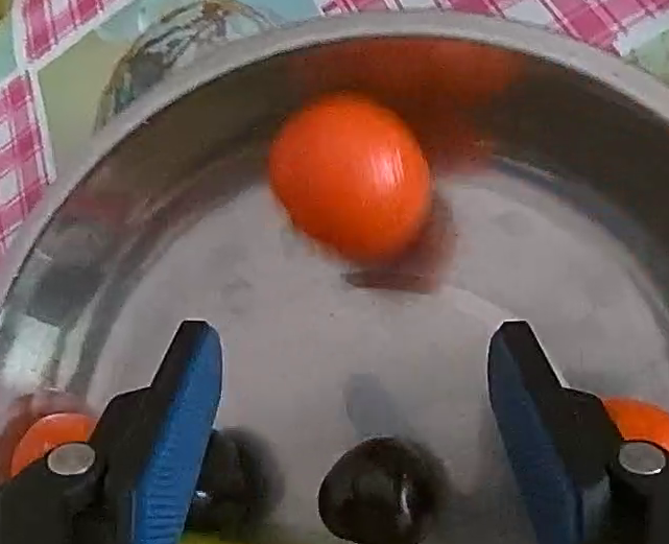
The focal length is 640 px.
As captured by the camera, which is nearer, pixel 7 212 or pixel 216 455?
pixel 216 455

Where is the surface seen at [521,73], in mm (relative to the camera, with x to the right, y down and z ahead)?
(44, -46, 142)

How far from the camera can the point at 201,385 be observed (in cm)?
10.8

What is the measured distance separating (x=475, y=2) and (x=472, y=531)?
151 mm

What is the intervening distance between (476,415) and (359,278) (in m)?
0.05

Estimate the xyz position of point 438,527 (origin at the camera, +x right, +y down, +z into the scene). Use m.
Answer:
(0.026, 0.065, 0.152)

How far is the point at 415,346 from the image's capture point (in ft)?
0.54

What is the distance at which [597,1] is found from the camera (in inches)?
6.58

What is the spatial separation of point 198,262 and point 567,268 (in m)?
0.10

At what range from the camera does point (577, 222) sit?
5.98 inches

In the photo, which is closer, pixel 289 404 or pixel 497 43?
pixel 497 43

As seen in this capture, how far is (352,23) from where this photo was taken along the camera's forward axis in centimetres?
15.5

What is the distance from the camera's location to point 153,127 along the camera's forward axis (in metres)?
0.17

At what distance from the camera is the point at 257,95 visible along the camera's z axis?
0.555ft

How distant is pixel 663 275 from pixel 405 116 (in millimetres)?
79

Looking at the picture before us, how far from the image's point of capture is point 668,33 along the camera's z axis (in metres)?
0.16

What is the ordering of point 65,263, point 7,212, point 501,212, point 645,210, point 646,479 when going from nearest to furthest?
point 646,479 < point 645,210 < point 501,212 < point 65,263 < point 7,212

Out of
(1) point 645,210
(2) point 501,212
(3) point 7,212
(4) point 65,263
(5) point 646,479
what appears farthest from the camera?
(3) point 7,212

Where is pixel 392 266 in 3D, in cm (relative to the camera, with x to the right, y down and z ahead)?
(1.6, -0.1, 17.1)

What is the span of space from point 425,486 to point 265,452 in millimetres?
50

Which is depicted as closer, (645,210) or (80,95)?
(645,210)

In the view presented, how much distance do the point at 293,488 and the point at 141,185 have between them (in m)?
0.10

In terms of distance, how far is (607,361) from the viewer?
0.14 metres
